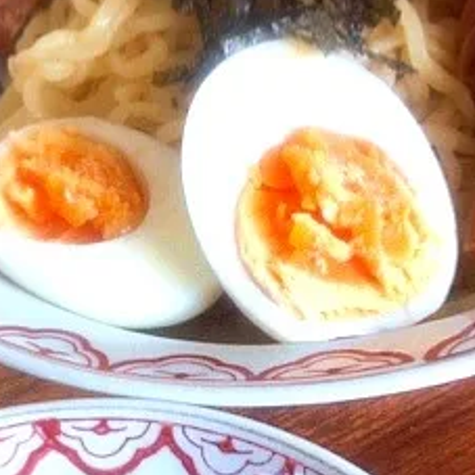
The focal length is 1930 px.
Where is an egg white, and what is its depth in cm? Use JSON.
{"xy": [264, 124], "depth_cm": 33.4}
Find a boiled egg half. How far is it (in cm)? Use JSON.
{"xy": [317, 195], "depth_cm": 32.2}
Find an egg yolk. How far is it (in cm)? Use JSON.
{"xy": [333, 227], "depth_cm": 32.0}
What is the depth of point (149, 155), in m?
0.35
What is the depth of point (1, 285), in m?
0.33
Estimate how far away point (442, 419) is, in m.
0.31
